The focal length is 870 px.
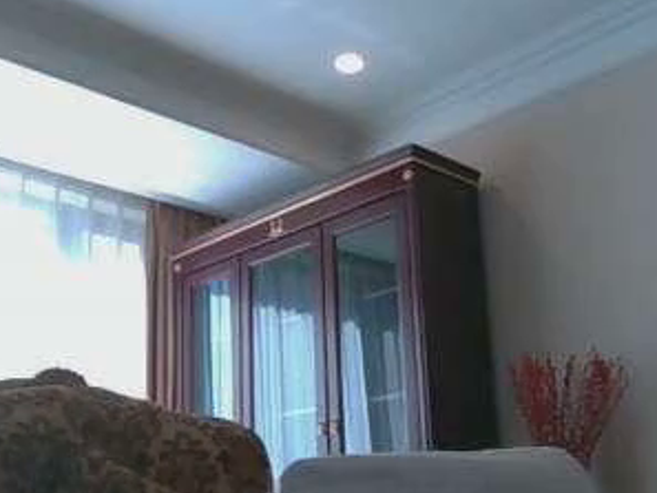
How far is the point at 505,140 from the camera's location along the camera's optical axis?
3.380 meters

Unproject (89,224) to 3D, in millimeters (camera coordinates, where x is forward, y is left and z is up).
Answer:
(3952, 1112, 101)

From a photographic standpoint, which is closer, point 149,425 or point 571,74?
point 149,425

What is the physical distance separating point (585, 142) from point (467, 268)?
0.586 metres

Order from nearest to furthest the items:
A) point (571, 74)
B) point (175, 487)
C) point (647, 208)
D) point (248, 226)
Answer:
point (175, 487), point (647, 208), point (571, 74), point (248, 226)

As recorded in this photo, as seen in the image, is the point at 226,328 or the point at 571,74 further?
the point at 226,328

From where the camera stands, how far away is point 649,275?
9.378 ft

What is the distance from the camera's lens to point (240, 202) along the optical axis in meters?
4.179

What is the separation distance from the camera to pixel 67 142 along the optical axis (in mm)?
3497

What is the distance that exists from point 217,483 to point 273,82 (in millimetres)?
2033

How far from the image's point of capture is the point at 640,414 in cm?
276.4

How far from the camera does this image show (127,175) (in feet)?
12.619

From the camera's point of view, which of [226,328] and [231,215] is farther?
[231,215]

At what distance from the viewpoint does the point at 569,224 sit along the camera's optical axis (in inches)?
122.09

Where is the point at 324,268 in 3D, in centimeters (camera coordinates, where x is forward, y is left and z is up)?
(333.3, 2.4, -9.0)

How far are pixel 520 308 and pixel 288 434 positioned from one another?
0.997 m

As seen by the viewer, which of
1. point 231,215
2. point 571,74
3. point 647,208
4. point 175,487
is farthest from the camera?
point 231,215

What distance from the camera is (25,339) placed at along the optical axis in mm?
3571

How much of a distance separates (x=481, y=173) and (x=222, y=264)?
1172 millimetres

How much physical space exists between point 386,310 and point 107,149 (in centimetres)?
136.9

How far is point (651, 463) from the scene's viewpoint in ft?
8.873

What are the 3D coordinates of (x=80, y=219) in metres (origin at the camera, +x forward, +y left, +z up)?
(3.922, 1.146, 0.121)

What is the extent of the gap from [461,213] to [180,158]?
1.212 metres
